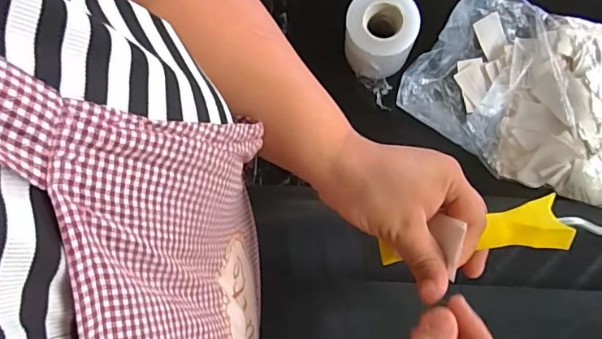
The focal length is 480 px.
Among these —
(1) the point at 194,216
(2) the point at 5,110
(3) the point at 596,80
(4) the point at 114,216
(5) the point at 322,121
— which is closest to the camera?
(2) the point at 5,110

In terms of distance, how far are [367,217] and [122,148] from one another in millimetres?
167

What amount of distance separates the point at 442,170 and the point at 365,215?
2.30 inches

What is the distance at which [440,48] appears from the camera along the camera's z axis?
1.424 ft

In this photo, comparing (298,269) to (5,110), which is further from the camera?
(298,269)

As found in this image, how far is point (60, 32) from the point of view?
18.9 centimetres

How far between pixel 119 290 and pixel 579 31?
17.70 inches

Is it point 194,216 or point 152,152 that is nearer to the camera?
point 152,152

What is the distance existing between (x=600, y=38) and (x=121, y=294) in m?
0.459

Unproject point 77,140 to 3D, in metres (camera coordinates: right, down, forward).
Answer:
(-0.084, -0.011, 0.188)

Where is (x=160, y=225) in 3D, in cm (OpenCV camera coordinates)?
(-6.4, 2.5, 22.5)

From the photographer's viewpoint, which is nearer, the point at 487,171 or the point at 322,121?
the point at 322,121

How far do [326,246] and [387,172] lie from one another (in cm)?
15.1

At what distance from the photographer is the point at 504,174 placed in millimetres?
440

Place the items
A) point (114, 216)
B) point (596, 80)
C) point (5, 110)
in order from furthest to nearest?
point (596, 80), point (114, 216), point (5, 110)

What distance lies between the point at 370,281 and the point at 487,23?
267mm

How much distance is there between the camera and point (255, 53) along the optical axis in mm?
313

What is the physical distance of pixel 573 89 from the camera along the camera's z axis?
421 mm

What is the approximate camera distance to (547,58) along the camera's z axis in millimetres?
440

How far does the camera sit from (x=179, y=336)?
23.1cm

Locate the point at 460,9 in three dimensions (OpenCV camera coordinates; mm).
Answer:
(144, -145, 428)

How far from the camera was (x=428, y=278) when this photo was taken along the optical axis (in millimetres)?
304

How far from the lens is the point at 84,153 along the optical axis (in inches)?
7.50
